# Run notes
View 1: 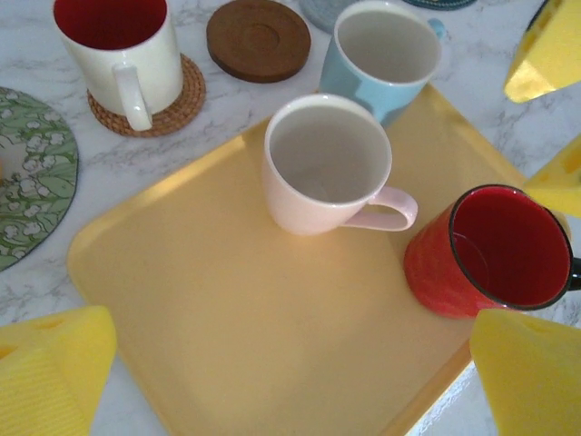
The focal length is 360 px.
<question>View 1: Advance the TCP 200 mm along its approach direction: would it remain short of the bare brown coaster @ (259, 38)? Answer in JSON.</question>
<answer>{"result": true}</answer>
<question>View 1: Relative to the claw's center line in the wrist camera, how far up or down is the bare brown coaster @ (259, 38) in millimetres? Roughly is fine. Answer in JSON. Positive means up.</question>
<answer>{"up_mm": 52}</answer>
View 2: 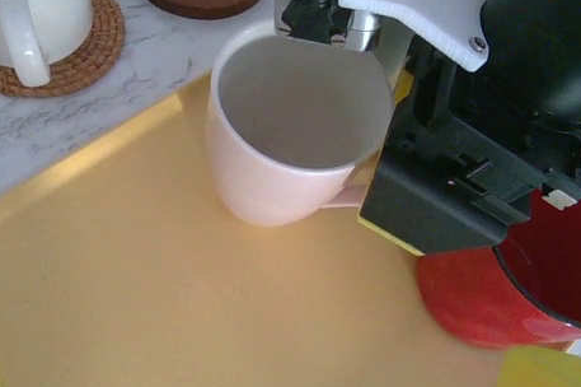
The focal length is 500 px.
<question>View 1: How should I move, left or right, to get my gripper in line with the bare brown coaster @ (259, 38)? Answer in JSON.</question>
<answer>{"result": "left"}</answer>
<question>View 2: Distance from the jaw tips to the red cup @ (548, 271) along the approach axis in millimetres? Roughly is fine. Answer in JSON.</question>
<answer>{"result_mm": 175}</answer>
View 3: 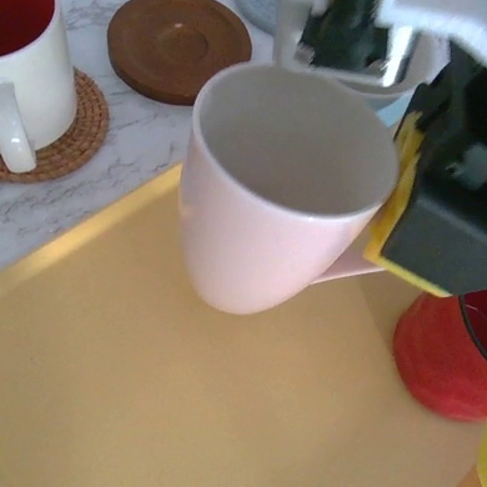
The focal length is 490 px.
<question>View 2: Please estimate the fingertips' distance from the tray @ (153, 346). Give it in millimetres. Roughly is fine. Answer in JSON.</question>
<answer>{"result_mm": 181}</answer>
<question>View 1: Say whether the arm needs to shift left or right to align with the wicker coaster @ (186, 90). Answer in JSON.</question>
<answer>{"result": "left"}</answer>
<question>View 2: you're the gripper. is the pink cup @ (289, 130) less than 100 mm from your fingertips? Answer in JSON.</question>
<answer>{"result": false}</answer>
